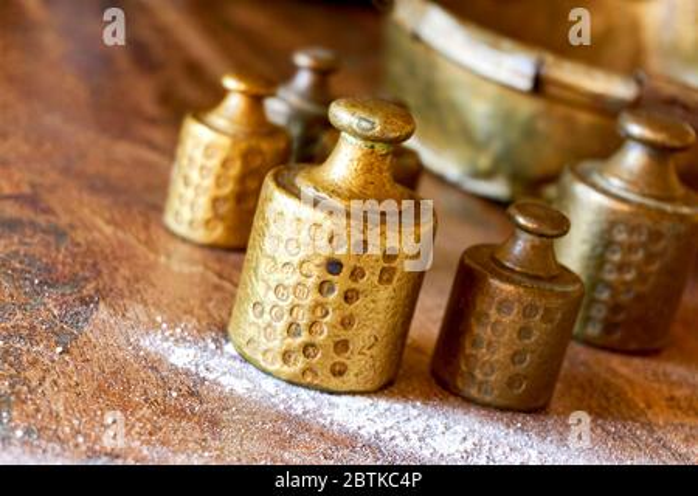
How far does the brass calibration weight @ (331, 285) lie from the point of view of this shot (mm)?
~286 millimeters.
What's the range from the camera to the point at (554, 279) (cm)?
~29.8 centimeters.
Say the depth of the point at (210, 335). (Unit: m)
~0.305 meters.
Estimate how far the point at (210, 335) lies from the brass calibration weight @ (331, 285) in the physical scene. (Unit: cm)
~2.9 centimeters.
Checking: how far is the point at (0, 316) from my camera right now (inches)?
~11.4 inches.
